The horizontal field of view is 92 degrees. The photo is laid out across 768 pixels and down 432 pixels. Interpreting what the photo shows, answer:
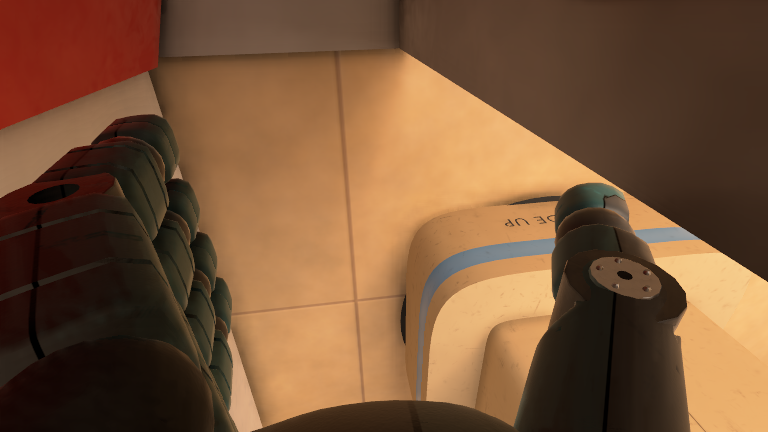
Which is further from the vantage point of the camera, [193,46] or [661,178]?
[193,46]

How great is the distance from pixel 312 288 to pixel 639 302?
0.652 m

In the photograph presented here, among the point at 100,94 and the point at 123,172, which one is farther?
the point at 100,94

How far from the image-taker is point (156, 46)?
0.444 meters

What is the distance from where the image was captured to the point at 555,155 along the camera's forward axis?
2.088ft

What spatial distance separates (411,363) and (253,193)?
0.442 metres

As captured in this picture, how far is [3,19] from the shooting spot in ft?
0.724

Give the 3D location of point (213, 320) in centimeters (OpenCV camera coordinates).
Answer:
(-6.9, 4.3, 15.1)

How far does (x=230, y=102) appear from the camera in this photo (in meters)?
0.522

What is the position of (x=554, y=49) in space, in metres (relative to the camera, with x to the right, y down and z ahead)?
(0.072, -0.071, 0.157)

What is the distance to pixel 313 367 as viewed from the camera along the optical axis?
81.9 cm

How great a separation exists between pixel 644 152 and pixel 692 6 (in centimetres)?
4.0

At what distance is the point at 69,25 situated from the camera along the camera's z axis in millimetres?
280

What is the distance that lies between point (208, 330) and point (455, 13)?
0.862ft

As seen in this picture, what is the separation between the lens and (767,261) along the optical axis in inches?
3.33

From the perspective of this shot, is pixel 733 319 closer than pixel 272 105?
No

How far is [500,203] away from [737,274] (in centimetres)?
35.5

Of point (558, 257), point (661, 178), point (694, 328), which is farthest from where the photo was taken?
point (694, 328)

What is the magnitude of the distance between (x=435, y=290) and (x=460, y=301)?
43mm

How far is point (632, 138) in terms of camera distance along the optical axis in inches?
4.72

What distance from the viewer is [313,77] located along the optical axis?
520 mm

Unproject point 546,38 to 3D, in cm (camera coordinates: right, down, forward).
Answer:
(7.1, -7.8, 16.2)

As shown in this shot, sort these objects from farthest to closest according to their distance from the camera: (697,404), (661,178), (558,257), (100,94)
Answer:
(697,404), (100,94), (558,257), (661,178)
